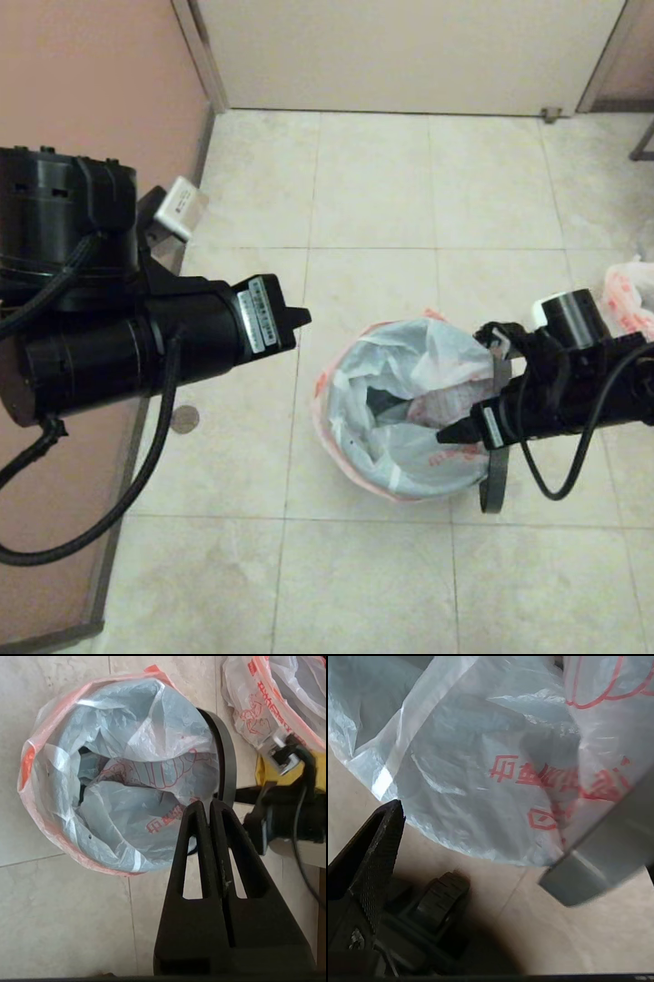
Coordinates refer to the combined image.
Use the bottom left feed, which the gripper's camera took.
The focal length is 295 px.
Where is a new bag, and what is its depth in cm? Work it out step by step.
Pixel: (129, 746)
Opposite edges: (48, 839), (193, 705)
Size in pixels = sqrt((193 - 48)^2 + (839 - 705)^2) = 197 px
Actual size: about 25.0 cm
Depth = focal length * actual size / size in pixels = 295 * 25.0 / 197 = 37.4 cm
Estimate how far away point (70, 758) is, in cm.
32.7
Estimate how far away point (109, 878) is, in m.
0.666
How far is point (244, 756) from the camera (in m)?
0.874
